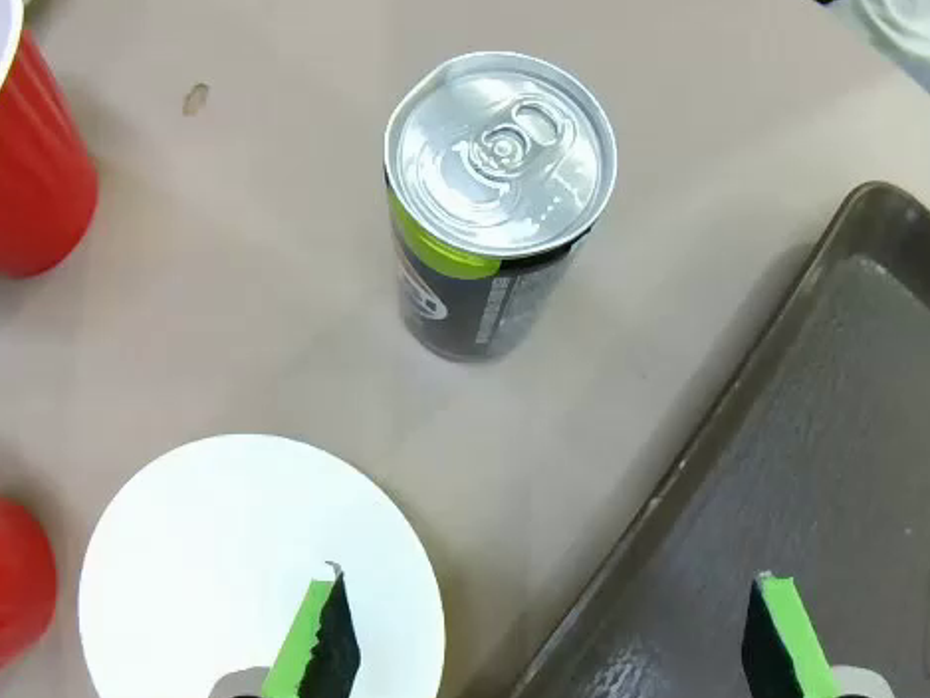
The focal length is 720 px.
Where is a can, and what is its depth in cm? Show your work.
Pixel: (498, 141)
Opposite edges: (391, 205), (603, 205)
Span in the image = 603 - 391 = 212 px
Actual span ≈ 4.6 cm
Depth = focal length · actual span / span in the image = 720 · 4.6 / 212 = 15.6 cm
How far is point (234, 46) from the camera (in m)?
0.267
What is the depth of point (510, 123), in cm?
15.1
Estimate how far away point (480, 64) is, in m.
0.152
